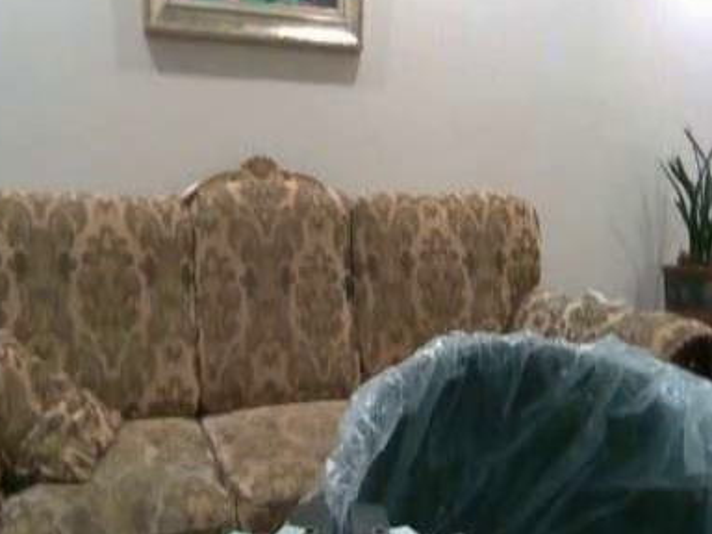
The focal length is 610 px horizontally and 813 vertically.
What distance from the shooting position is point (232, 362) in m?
1.865

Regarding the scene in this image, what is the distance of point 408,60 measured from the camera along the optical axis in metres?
2.481

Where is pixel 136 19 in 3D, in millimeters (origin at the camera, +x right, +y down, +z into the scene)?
(-763, -642, 2066)

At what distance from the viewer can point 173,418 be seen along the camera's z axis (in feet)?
5.832

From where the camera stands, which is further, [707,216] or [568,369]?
[707,216]

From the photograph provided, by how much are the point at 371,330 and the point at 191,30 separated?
1.010 m

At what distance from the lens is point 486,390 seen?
30.2 cm

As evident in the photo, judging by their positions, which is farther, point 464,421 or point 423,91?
point 423,91

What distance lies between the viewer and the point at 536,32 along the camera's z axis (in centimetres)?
270.1

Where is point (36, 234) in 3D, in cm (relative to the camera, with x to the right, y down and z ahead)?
(-93.1, -7.2, 168.4)

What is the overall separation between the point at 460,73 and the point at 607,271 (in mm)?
1034

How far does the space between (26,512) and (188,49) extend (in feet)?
4.489

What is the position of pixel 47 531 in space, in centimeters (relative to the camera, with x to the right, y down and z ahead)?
(-62.7, 40.2, 114.9)

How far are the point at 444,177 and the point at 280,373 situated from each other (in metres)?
1.043

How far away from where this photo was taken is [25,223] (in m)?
1.677

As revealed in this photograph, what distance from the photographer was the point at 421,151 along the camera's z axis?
8.295 ft

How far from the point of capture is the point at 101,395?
1683 millimetres

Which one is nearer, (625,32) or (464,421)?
(464,421)

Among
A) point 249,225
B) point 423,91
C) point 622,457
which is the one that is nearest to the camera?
point 622,457

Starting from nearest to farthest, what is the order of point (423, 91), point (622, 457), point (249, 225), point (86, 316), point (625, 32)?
point (622, 457) < point (86, 316) < point (249, 225) < point (423, 91) < point (625, 32)

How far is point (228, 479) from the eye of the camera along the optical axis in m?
1.391

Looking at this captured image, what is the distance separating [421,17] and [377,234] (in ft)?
2.571

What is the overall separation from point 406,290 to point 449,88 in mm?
785
